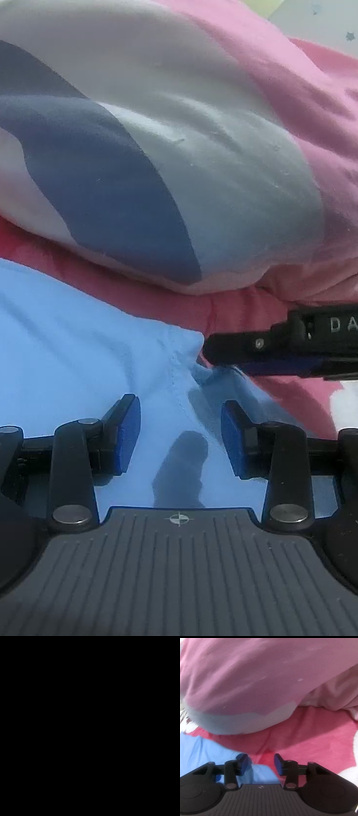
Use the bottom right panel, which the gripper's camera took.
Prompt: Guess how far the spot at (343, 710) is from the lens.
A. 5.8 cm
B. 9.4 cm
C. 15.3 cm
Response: C

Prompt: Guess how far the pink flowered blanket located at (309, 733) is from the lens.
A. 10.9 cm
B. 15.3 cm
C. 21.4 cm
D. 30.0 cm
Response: B

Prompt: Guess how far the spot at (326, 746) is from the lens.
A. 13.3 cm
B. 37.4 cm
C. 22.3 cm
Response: A

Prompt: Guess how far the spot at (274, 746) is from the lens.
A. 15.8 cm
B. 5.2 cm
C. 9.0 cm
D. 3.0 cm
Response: A

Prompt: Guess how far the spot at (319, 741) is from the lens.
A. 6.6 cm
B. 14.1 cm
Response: B

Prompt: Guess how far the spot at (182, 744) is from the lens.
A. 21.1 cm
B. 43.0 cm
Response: A

